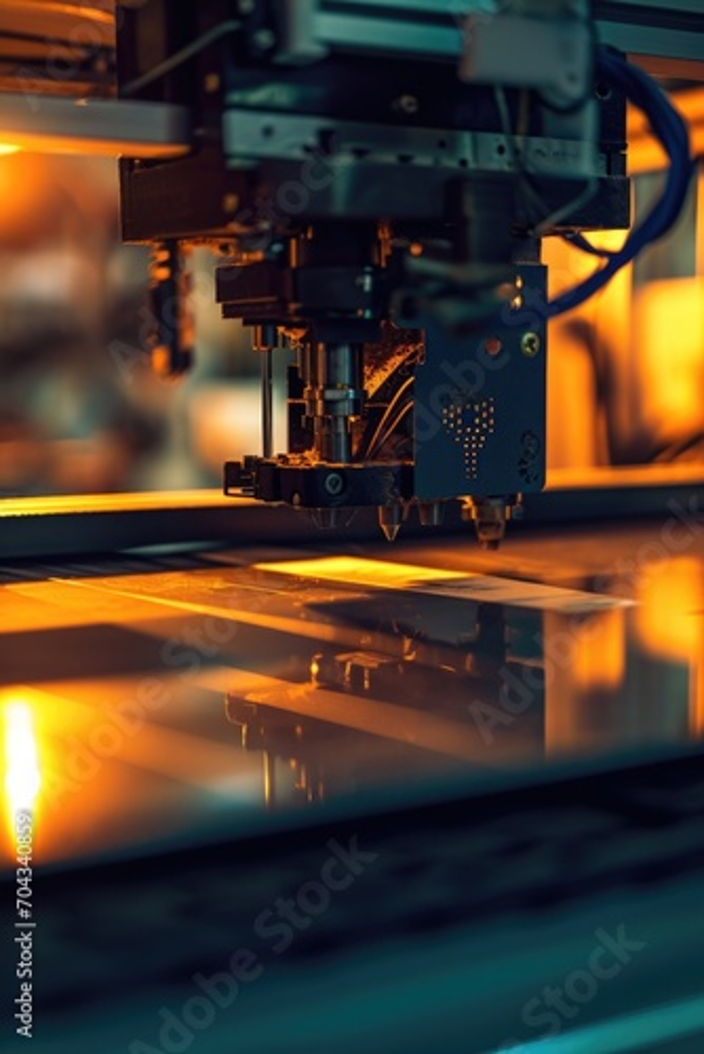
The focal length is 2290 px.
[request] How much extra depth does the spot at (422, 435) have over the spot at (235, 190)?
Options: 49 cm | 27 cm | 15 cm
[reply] 15 cm
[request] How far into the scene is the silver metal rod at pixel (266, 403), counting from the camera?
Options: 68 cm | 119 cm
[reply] 119 cm
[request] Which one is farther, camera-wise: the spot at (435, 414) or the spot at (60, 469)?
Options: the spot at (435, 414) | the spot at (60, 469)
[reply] the spot at (60, 469)
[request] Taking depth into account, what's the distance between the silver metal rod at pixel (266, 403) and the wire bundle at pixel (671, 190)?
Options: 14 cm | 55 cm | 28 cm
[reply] 28 cm
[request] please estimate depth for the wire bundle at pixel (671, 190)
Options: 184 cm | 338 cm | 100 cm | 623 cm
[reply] 100 cm
